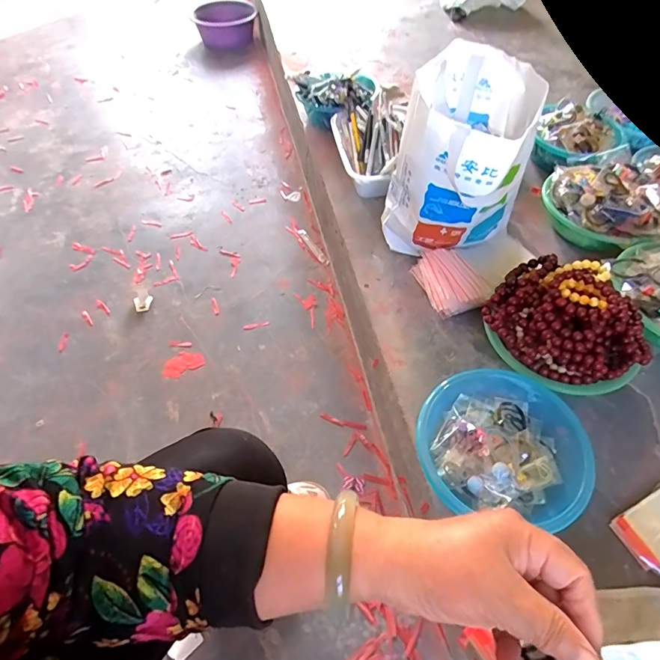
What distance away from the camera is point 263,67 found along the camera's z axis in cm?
164.8

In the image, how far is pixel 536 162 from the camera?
1.038 metres

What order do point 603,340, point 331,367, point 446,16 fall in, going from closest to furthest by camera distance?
1. point 603,340
2. point 331,367
3. point 446,16

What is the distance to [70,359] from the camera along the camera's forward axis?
96.8 centimetres

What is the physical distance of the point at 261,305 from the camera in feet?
3.425

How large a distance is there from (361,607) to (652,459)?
1.643 ft

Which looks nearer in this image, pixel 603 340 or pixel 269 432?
pixel 603 340

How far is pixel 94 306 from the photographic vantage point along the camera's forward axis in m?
1.035

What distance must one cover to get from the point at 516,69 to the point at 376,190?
1.109 feet

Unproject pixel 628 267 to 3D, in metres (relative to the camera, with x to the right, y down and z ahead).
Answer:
(0.526, -0.110, 0.753)

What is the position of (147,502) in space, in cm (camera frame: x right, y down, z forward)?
(-11.4, 10.8, 26.6)

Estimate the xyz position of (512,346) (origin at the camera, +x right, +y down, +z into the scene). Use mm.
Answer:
(280, 26, 654)

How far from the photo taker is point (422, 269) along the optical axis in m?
0.820

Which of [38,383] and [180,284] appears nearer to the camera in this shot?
[38,383]

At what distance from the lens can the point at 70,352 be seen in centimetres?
97.5

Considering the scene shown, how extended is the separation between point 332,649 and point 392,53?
1603mm

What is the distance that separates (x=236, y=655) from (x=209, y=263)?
0.838 meters

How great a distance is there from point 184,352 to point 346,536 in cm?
80.2

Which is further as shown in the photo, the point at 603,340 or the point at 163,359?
the point at 163,359

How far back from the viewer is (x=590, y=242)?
2.767 ft

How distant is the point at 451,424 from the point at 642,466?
28.3cm

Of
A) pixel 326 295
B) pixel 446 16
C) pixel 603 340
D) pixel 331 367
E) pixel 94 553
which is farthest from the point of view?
pixel 446 16

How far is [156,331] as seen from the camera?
1.005m
